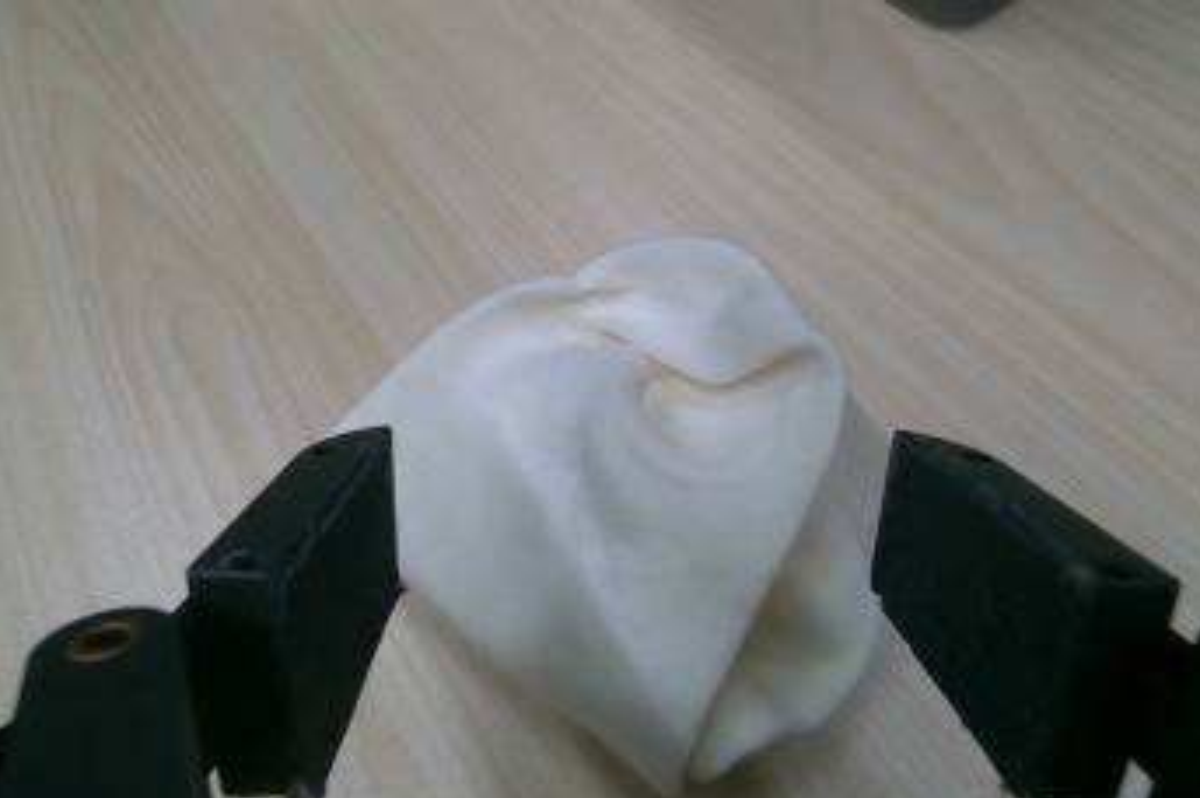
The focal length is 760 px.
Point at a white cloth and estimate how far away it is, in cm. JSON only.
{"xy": [610, 411], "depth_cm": 13.0}
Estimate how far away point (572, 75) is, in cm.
19.8
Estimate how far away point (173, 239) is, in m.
0.187
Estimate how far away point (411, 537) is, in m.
0.139
